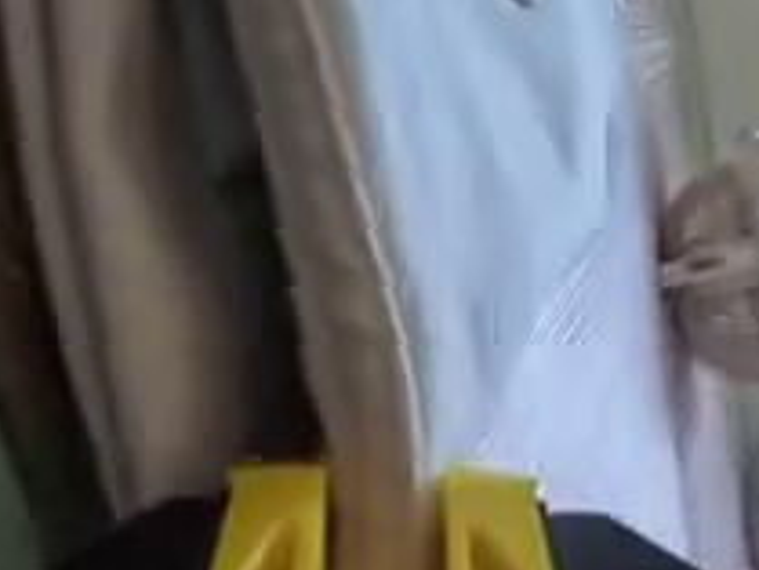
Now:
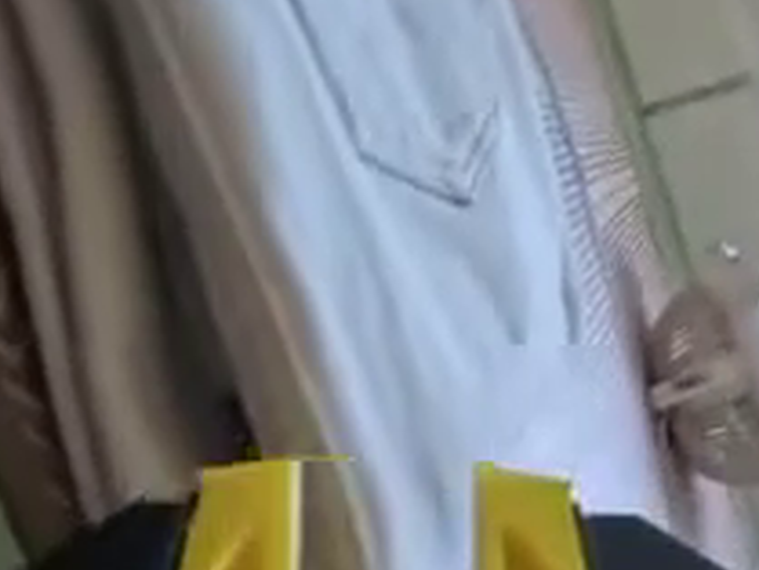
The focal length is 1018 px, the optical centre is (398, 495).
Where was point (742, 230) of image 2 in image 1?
out of view
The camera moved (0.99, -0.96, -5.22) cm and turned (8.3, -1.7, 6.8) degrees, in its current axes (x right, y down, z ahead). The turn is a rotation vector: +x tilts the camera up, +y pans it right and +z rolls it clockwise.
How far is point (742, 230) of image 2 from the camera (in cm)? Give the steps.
Match in image 1: out of view, so can't triangulate
Depth ≈ 229.8 cm
